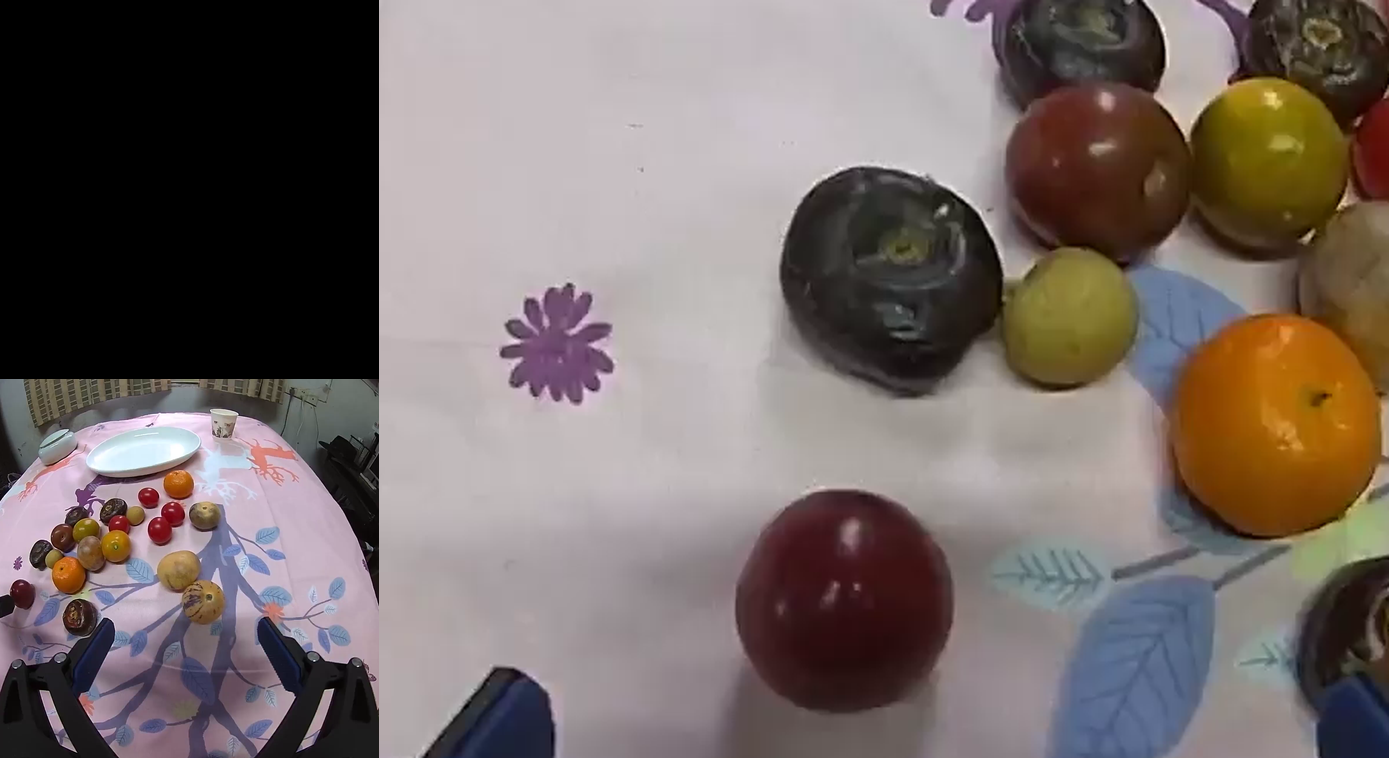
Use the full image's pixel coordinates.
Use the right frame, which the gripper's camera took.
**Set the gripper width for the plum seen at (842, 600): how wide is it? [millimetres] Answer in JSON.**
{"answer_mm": 38}

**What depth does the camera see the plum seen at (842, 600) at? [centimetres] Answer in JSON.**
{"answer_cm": 15.1}

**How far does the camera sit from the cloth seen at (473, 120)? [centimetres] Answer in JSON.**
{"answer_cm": 21.5}

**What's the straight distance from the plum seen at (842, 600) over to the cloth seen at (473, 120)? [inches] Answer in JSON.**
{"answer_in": 6.3}

